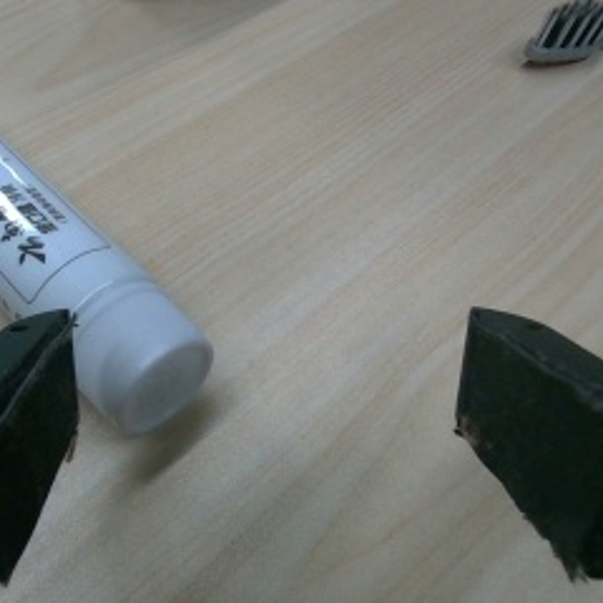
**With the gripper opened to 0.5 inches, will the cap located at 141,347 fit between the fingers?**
Nope

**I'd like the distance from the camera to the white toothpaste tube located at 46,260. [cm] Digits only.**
12.0

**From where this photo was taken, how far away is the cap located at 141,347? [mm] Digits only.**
110

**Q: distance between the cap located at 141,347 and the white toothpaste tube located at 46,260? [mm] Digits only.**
31

